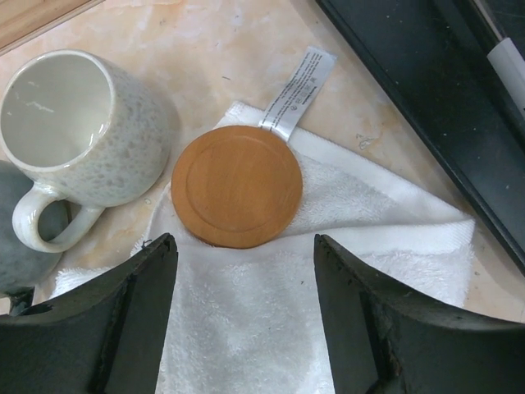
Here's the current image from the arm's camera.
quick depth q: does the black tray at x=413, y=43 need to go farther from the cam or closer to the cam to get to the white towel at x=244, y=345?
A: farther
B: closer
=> B
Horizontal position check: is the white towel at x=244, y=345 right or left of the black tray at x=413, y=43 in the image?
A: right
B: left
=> B
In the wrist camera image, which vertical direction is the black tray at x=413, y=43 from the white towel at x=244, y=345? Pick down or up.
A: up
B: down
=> A
